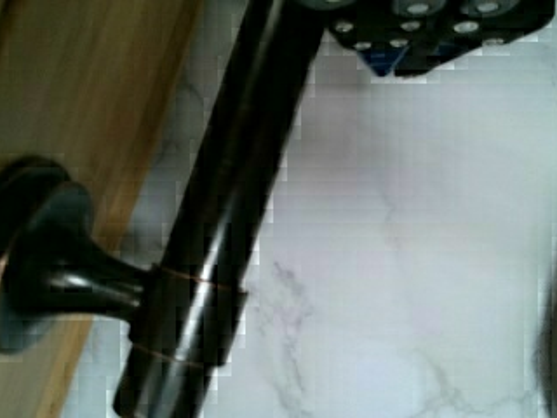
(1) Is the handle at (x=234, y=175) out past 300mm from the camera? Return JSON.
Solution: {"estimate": false}
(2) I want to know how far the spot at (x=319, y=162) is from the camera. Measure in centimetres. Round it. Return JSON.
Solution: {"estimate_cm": 22}
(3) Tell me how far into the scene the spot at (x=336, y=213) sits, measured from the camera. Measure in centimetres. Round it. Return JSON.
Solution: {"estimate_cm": 22}
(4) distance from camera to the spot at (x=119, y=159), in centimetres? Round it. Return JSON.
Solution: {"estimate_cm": 19}
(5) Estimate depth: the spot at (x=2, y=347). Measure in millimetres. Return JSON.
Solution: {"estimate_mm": 129}
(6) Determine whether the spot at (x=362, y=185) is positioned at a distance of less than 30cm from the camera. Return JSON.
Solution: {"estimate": true}
